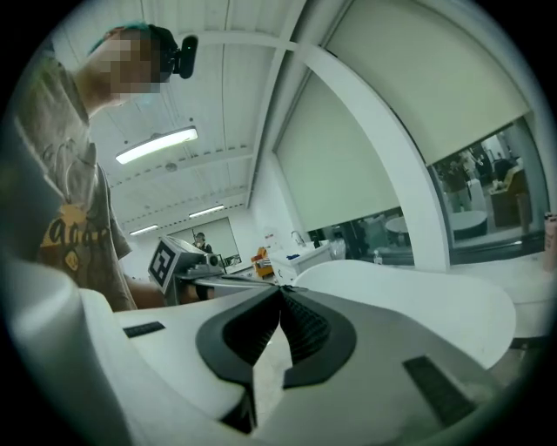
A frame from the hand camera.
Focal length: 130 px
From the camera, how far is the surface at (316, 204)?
5.2 ft
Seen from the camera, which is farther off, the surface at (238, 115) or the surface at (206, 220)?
the surface at (206, 220)
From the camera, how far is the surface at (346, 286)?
3.0 ft
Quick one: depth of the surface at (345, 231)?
4.4 ft
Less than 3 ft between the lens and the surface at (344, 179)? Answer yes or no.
no
